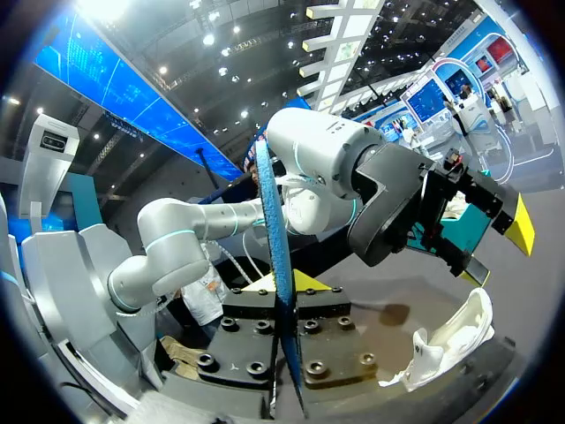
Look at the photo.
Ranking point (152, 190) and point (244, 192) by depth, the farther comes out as point (152, 190).
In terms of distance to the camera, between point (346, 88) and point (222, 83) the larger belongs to point (346, 88).
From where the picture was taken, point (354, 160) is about 18 centimeters away.
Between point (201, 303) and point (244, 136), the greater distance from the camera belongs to point (244, 136).
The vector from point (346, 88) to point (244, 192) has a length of 648 centimeters.
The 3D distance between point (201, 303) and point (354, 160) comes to 138 centimeters.
